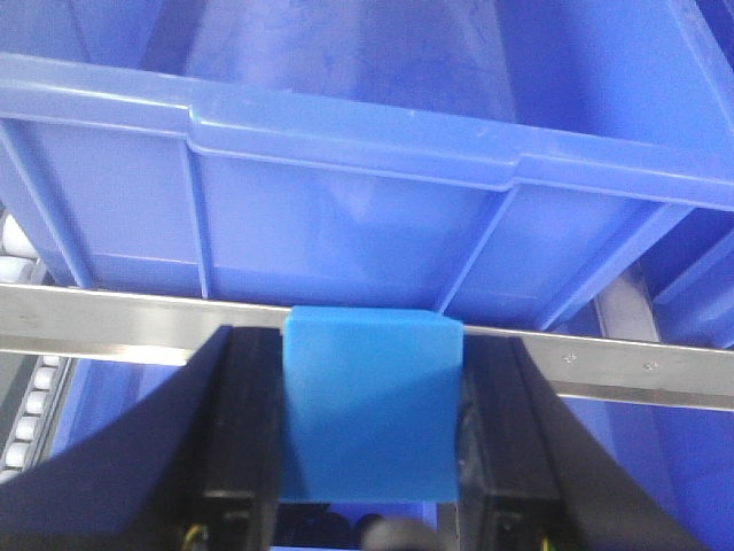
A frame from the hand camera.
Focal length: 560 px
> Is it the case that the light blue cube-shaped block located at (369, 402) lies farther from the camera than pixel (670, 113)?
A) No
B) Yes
A
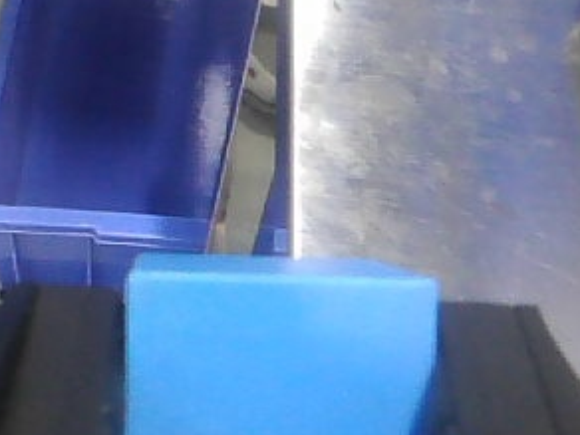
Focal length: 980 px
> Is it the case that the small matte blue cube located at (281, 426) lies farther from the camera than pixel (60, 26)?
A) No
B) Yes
A
